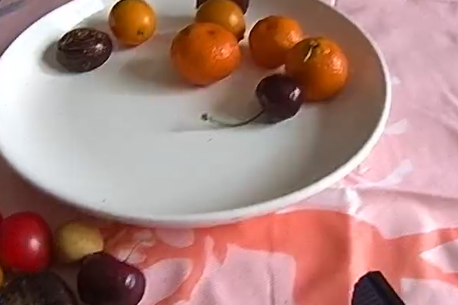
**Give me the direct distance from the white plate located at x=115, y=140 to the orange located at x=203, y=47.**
80 millimeters

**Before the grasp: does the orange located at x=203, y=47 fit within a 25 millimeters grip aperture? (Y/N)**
N

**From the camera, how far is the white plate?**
279 millimeters

